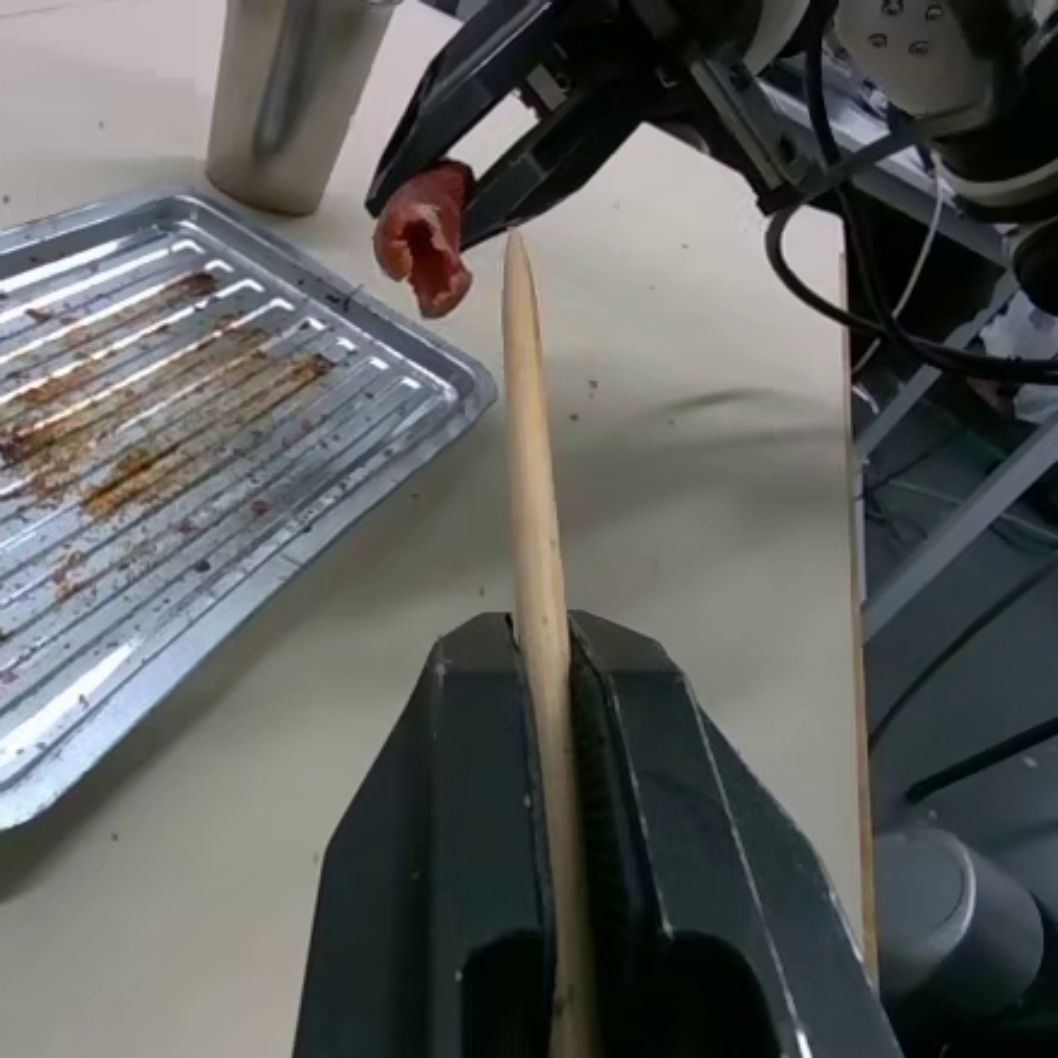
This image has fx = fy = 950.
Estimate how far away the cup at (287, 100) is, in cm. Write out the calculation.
True span ≈ 5.2 cm
Edges: (215, 91), (355, 110)
Apparent span = √((355 − 215)² + (110 − 91)²) = 141 px
Distance = focal length × true span / apparent span = 950 × 5.2 / 141 = 35.0 cm
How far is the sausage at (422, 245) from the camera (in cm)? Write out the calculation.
True span ≈ 2.9 cm
Edges: (421, 314), (425, 169)
Apparent span = √((425 − 421)² + (314 − 169)²) = 145 px
Distance = focal length × true span / apparent span = 950 × 2.9 / 145 = 19.0 cm
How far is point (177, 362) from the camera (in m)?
0.28
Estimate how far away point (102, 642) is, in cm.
20.4
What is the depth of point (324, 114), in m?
0.35
